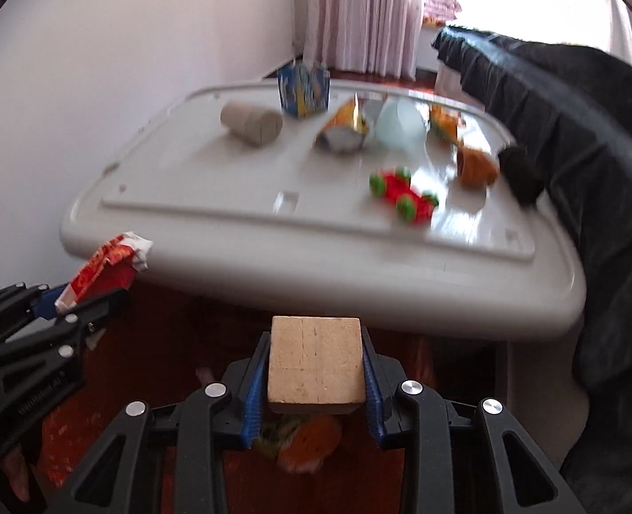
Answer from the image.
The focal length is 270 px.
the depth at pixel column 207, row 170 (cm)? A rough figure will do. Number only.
29
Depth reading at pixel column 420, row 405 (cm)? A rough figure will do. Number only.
6
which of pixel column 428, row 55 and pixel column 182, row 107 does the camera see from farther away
pixel column 428, row 55
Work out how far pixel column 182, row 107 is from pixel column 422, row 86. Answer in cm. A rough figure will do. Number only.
169
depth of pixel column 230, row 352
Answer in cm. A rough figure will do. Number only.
35
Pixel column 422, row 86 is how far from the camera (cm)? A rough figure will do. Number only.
149
